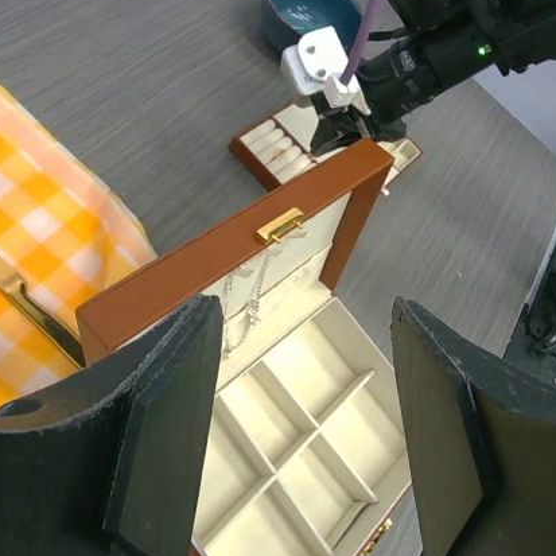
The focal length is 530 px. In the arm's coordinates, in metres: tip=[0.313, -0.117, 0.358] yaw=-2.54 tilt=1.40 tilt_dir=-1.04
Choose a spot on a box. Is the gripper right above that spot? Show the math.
Box: pixel (307, 474)
Spot straight below the gripper: (143, 455)
Error right in the image ~ 0.142 m
Error up in the image ~ -0.008 m
Image right, in the arm's axes = (cos(yaw), sin(yaw)) = (cos(-2.54), sin(-2.54)) = (-0.824, -0.566)
Image up, in the arm's axes = (-sin(yaw), cos(yaw)) = (0.566, -0.824)
Move = error right * image right + error up * image up = 0.142 * (-0.824, -0.566) + (-0.008) * (0.566, -0.824) = (-0.122, -0.074) m
New position = tip + move = (0.313, -0.117) + (-0.122, -0.074) = (0.191, -0.191) m
Distance to move = sqrt((-0.122)**2 + (-0.074)**2) = 0.143 m
Lined up (within 0.02 m)? 0.143 >= 0.02, so no
